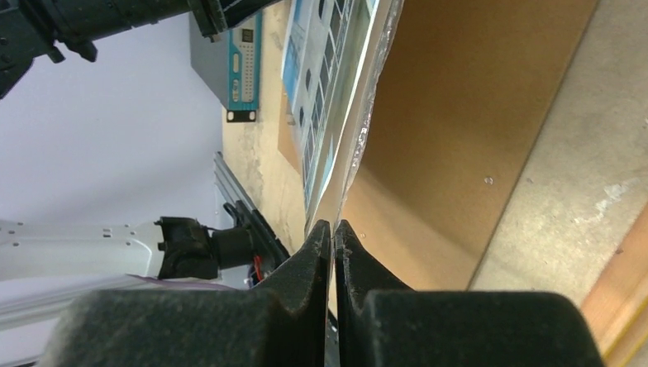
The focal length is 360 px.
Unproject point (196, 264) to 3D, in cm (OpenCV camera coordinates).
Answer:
(-18.0, 11.5, 51.1)

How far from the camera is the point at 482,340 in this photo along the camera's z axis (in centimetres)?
3.0

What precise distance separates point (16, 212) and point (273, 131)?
0.567m

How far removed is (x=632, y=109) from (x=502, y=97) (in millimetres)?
56

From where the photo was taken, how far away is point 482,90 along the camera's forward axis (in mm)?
188

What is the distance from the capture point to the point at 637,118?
13.0cm

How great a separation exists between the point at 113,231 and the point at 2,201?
1.228ft

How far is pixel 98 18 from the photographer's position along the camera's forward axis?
1.009 ft

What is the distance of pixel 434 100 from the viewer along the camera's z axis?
8.61 inches

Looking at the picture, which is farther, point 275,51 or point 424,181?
point 275,51

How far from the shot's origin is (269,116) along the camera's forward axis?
1.591 feet

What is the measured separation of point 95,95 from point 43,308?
477 mm

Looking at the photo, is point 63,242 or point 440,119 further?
point 63,242

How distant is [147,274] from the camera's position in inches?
19.15

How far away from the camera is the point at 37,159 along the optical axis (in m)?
0.669

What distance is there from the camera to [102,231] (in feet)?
1.513

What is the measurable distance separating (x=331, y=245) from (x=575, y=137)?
11.9 centimetres

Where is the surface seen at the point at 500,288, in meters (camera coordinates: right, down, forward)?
(0.097, 0.057, 0.192)

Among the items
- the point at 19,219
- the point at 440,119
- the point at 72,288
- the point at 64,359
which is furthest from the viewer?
the point at 72,288

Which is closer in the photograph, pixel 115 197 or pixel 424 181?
pixel 424 181

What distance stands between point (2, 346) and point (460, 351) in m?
1.159

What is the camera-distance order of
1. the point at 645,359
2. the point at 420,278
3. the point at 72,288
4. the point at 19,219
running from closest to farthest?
the point at 645,359 < the point at 420,278 < the point at 19,219 < the point at 72,288

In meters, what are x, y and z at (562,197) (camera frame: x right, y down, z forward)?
(0.108, 0.007, 0.158)
